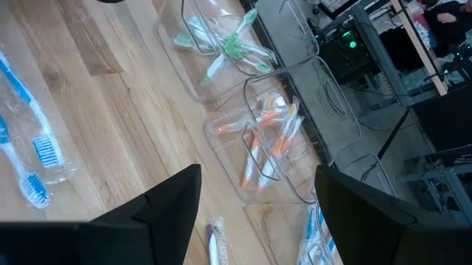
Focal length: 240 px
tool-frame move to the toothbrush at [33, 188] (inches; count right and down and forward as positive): (-7.2, 2.4, 3.1)
